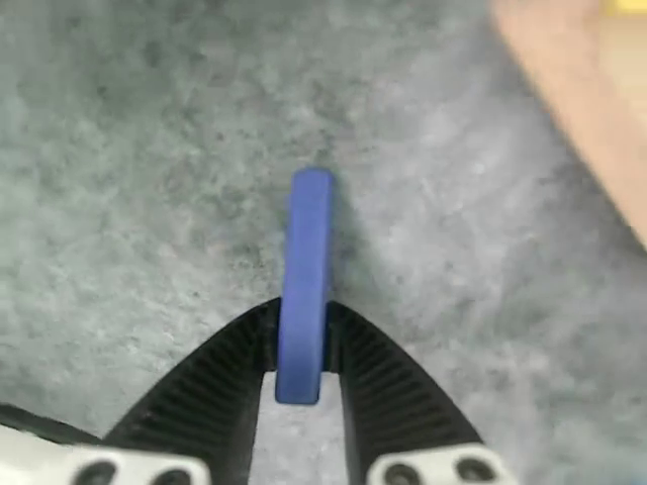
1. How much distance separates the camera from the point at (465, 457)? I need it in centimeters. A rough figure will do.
8 centimeters
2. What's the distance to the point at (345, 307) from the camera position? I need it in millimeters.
120 millimeters
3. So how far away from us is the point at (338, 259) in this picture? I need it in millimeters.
115 millimeters
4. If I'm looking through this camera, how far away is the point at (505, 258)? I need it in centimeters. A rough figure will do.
11 centimeters
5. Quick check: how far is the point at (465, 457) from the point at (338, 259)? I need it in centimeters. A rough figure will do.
5 centimeters
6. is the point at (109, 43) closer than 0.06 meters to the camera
No
